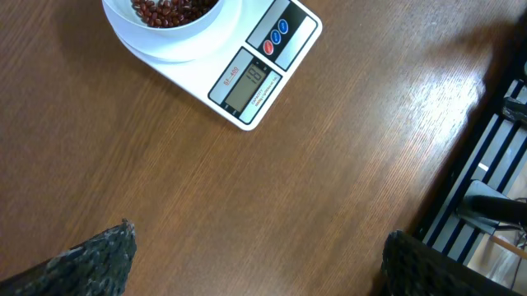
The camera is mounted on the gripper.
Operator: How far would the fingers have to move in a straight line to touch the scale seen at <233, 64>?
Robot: about 23.3 cm
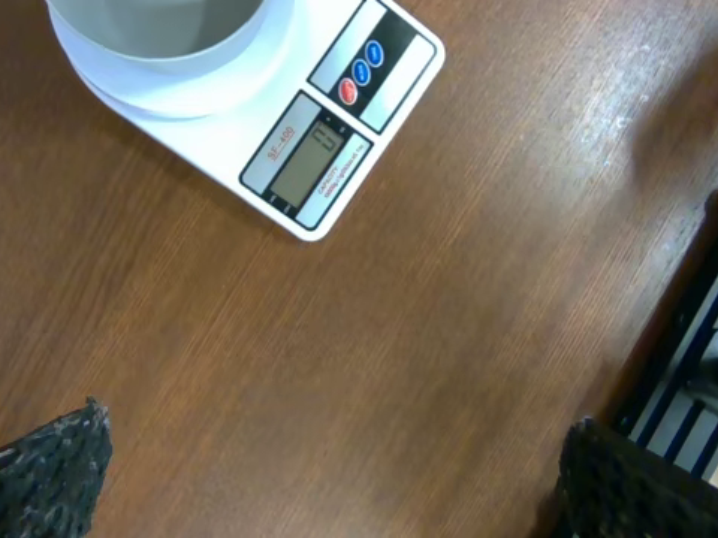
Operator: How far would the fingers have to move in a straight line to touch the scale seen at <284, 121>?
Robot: about 23.4 cm
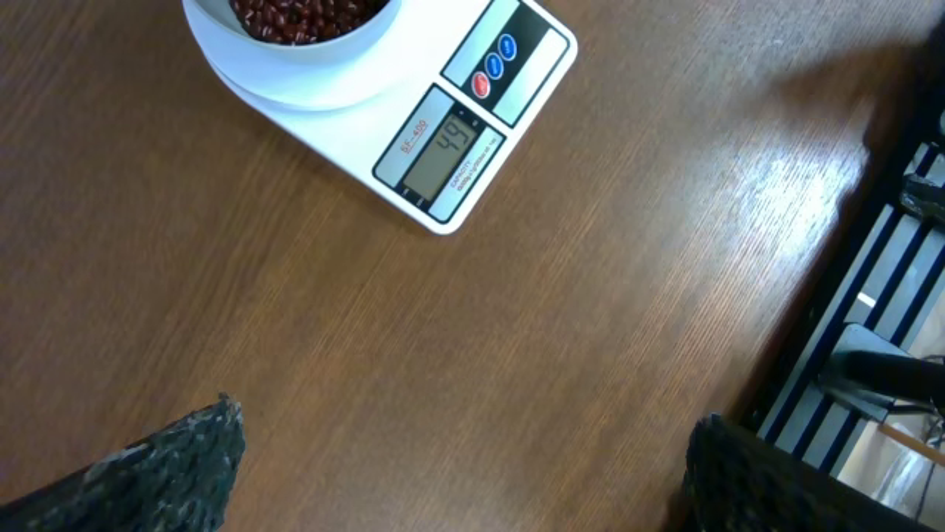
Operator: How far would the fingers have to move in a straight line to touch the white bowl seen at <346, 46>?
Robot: about 20.9 cm
